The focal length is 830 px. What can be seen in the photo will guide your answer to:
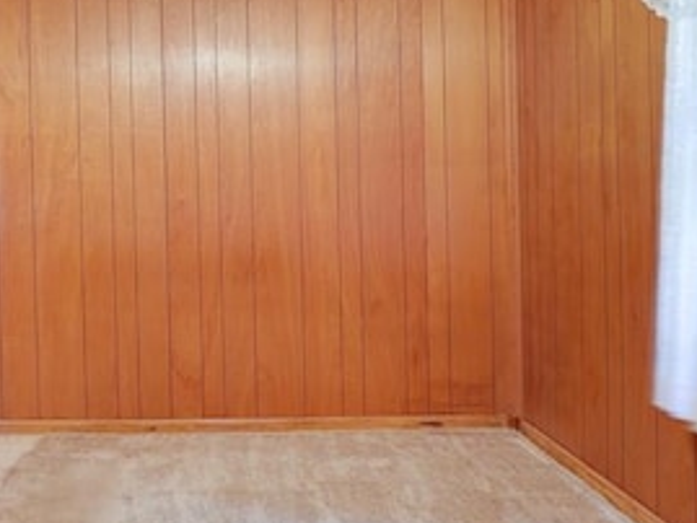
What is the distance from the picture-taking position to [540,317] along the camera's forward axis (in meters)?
3.76

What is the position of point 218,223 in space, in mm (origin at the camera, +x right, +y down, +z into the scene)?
(-609, -176, 3789)

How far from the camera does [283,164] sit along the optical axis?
3.82 m

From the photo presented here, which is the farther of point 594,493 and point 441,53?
point 441,53

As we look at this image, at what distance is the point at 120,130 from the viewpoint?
3680 millimetres

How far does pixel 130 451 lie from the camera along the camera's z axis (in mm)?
3501

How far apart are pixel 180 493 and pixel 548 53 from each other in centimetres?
228

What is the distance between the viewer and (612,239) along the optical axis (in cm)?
303

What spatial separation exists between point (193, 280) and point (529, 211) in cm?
153

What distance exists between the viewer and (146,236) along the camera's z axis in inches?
147

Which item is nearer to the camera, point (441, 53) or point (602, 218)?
point (602, 218)

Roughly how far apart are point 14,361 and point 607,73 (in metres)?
2.76

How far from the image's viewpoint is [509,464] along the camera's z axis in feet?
11.6

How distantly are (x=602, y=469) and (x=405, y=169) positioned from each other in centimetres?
149

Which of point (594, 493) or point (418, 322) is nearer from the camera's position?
point (594, 493)

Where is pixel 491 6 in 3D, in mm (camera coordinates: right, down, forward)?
(639, -1185, 3911)

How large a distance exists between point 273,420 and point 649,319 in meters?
1.75

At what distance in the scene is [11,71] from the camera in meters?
3.58

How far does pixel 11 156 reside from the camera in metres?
3.61

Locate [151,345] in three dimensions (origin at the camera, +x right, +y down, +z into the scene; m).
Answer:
(-0.92, 0.39, 3.79)

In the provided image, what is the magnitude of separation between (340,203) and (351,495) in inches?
53.4
